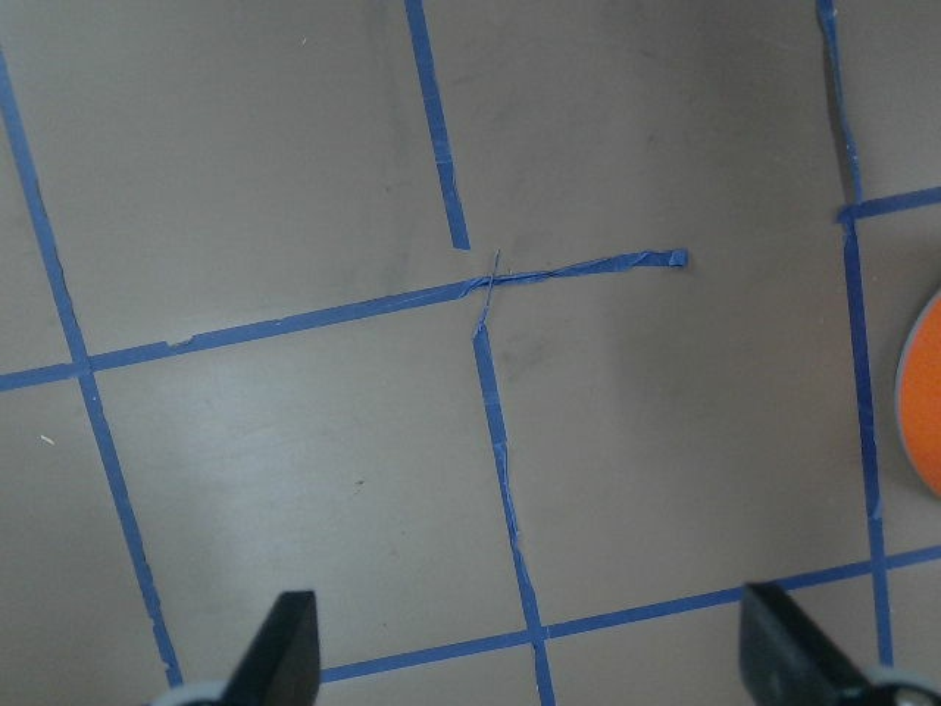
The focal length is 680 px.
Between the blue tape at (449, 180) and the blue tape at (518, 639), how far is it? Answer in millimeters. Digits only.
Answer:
304
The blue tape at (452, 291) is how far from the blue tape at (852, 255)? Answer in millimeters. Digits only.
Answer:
250
